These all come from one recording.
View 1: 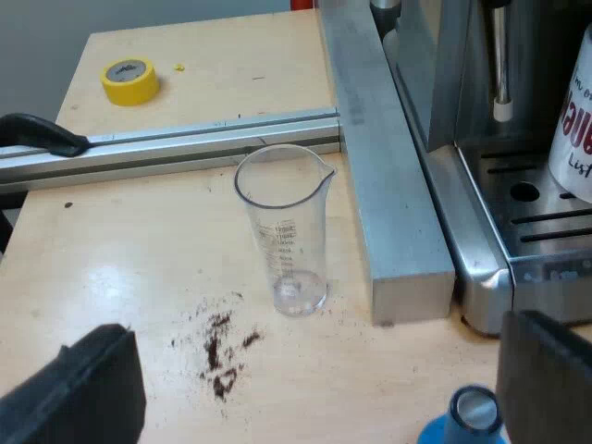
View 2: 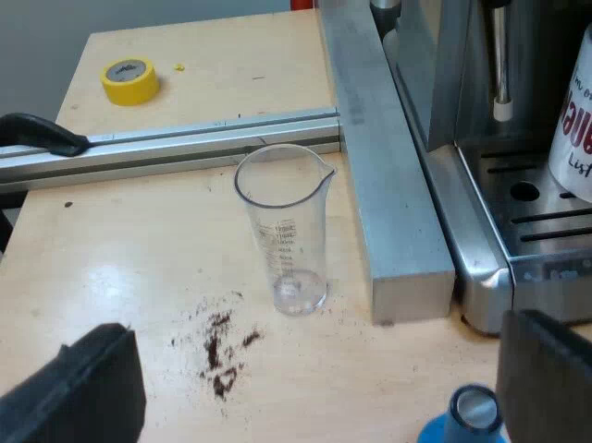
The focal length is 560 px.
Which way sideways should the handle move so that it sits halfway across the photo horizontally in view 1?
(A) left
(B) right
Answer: (B) right
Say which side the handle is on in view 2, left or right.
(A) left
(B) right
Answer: (A) left
